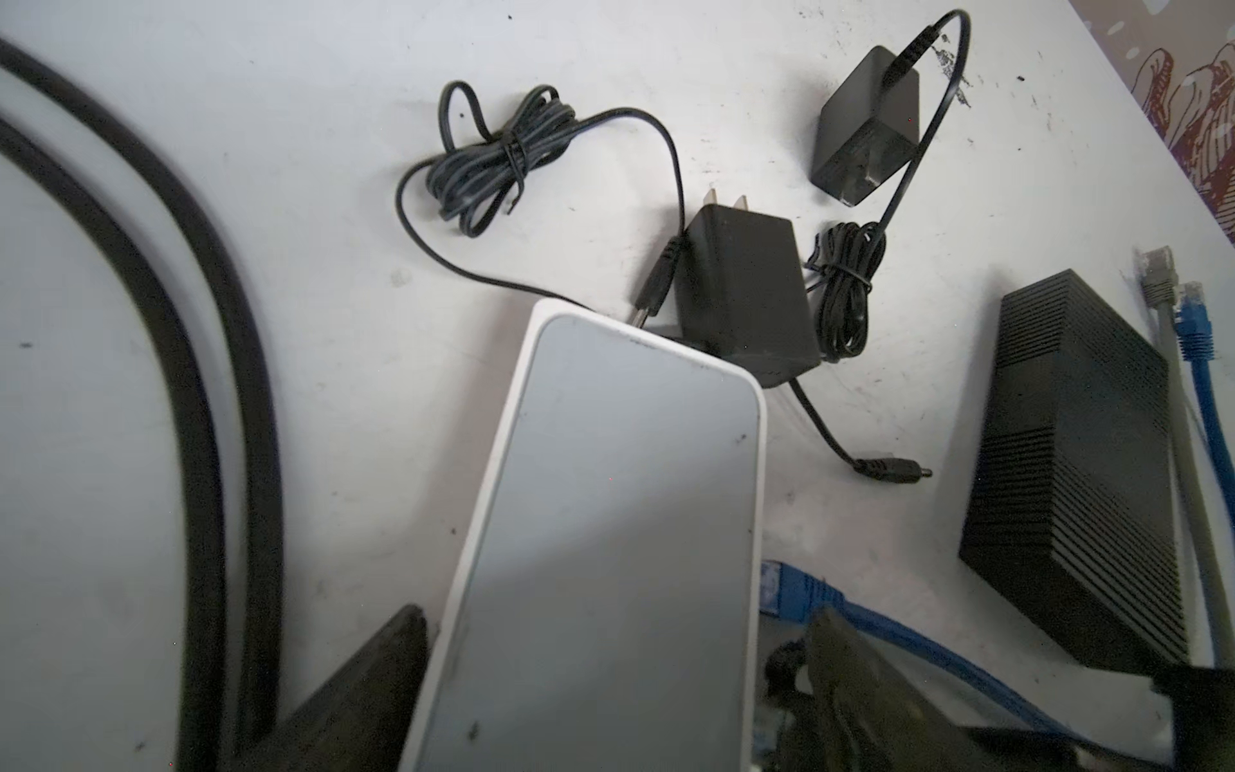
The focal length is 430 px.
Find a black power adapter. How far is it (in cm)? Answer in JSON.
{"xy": [742, 287], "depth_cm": 12.9}
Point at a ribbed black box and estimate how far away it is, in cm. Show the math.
Pixel: (1075, 469)
Edge pixels: (1049, 277), (1079, 663)
Size in pixels = sqrt((1079 - 1049)^2 + (663 - 277)^2) = 387 px
Real size: about 15.1 cm
Distance = focal length * real size / size in pixels = 430 * 15.1 / 387 = 16.8 cm
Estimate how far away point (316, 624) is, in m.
0.092
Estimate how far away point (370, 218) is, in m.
0.123
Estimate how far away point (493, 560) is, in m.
0.087
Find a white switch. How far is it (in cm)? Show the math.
Pixel: (601, 536)
Edge pixels: (467, 532), (757, 617)
Size in pixels = sqrt((757 - 467)^2 + (617 - 532)^2) = 302 px
Real size: about 6.8 cm
Distance = focal length * real size / size in pixels = 430 * 6.8 / 302 = 9.7 cm
